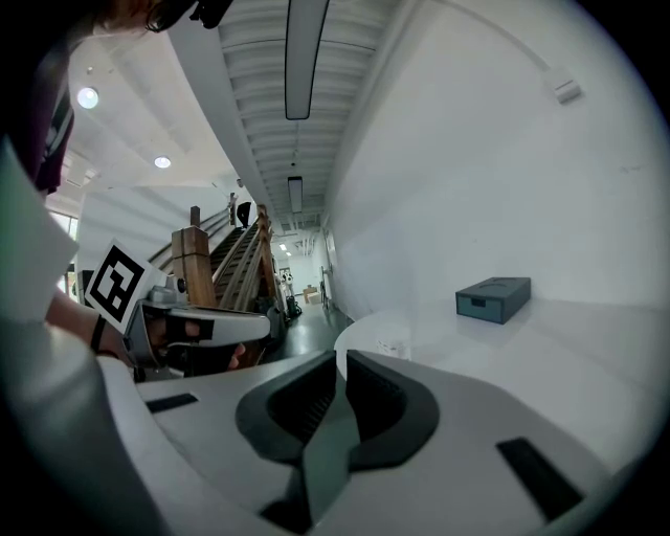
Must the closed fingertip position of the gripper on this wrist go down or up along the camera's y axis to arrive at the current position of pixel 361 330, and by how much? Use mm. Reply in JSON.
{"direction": "down", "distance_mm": 136}

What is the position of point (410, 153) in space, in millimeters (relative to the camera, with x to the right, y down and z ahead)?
(423, -684, 745)

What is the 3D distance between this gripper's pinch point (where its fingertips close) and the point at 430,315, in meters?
0.483

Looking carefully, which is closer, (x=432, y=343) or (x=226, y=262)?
(x=432, y=343)

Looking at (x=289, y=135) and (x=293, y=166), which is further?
(x=293, y=166)

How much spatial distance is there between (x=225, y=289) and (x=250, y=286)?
27.71 inches

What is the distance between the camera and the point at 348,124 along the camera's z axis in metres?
1.435

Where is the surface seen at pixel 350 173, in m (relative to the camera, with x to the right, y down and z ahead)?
(0.145, -1.157, 1.688)

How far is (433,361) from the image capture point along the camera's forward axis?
0.251 metres

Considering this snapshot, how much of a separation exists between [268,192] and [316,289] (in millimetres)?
2574

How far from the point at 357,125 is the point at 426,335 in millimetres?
1849

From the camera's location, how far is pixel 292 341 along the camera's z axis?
225.0cm

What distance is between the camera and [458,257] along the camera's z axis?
24.26 inches

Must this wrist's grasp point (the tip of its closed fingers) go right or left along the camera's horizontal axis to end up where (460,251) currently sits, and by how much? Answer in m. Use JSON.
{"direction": "right", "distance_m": 0.551}

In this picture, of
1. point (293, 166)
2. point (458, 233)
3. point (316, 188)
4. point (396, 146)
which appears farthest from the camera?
point (316, 188)

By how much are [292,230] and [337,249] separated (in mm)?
1842

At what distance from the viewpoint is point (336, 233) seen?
9.051 feet

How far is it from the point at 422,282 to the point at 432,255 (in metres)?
0.186

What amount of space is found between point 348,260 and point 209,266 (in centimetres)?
181.3

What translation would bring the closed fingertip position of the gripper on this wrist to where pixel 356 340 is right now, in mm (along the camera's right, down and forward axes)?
(59, 141, 314)

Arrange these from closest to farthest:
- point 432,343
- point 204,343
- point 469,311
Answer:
point 204,343 → point 432,343 → point 469,311

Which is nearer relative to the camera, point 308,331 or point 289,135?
point 289,135

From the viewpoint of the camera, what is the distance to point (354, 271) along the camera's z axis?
216.1 cm

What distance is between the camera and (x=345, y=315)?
3036mm

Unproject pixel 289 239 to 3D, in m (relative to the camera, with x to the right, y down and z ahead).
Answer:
(-1.293, -0.860, 4.086)

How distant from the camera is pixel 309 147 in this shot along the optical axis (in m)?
1.830

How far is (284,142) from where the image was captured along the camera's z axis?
1661mm
